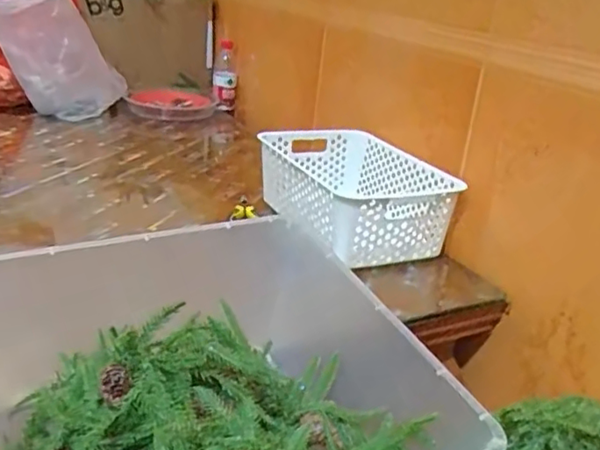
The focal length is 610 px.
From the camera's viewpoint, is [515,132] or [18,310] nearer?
[18,310]

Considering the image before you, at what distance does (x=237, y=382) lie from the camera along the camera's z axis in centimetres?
43.9

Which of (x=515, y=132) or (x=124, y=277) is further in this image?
(x=515, y=132)

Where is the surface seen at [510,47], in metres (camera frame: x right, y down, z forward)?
(0.267, -0.226, 0.771)

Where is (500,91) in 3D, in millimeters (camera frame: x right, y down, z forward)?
(267, -178, 808)

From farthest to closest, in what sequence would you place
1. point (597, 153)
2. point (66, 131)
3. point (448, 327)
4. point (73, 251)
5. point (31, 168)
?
point (66, 131) > point (31, 168) > point (448, 327) > point (597, 153) > point (73, 251)

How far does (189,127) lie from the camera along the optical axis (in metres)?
1.629

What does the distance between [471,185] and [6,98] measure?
4.138 ft

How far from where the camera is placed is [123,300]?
1.837 ft

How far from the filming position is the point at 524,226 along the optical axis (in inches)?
32.22

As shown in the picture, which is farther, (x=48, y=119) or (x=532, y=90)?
(x=48, y=119)

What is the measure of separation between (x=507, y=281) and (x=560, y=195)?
14.6cm

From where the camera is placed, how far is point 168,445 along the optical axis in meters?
0.381

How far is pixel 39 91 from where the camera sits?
5.064 ft

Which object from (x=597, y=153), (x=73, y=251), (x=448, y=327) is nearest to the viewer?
(x=73, y=251)

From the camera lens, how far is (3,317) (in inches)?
20.18

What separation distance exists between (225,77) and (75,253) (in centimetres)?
135.7

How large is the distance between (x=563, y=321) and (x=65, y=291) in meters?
0.580

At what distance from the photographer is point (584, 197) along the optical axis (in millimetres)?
730

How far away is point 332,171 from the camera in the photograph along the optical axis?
3.666 feet

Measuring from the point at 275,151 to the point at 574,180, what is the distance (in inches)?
18.86

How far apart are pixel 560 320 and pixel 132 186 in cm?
76.9

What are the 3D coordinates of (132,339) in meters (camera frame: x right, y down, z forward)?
(-0.116, 0.079, 0.423)
